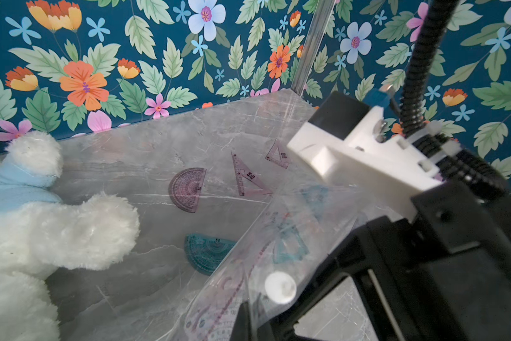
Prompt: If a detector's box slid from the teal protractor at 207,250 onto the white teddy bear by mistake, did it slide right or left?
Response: Left

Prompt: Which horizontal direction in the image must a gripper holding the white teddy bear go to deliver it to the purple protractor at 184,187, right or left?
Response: Right

